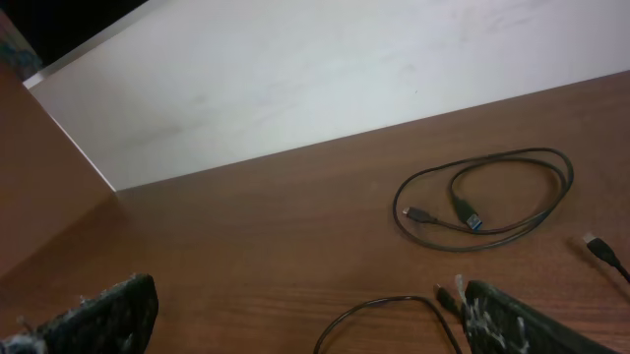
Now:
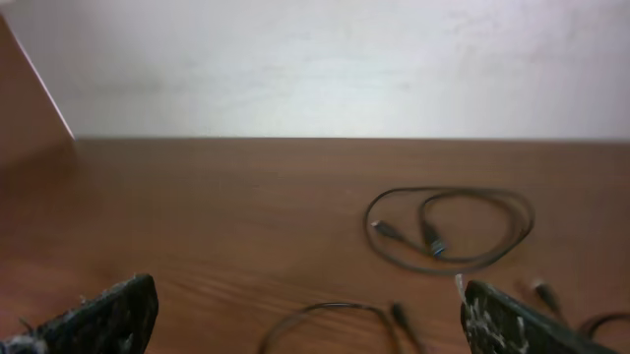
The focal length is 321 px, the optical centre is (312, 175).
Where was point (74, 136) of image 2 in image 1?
[114, 188]
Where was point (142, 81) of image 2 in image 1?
[161, 126]
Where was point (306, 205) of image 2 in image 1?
[335, 207]
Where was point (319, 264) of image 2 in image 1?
[357, 263]
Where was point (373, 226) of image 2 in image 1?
[404, 214]
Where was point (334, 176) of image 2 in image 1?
[357, 173]
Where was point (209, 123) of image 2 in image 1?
[230, 150]
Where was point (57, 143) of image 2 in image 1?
[103, 198]
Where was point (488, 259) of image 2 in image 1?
[531, 223]
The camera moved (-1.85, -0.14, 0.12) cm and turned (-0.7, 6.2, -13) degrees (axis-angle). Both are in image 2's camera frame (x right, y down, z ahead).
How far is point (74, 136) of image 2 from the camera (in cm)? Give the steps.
Match in image 1: (114, 188)
Lens distortion: small
Without the rotation = (114, 188) rotated by (0.7, -6.2, 13) degrees = (65, 132)
Shift in x = 65 − 74 = -9 px, too small to triangulate
Depth ≈ 96.1 cm
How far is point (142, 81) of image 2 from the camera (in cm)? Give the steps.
Match in image 1: (161, 126)
Lens distortion: small
Without the rotation = (161, 126) rotated by (0.7, -6.2, 13) degrees = (133, 80)
Shift in x = 133 − 142 = -9 px, too small to triangulate
Depth ≈ 76.8 cm
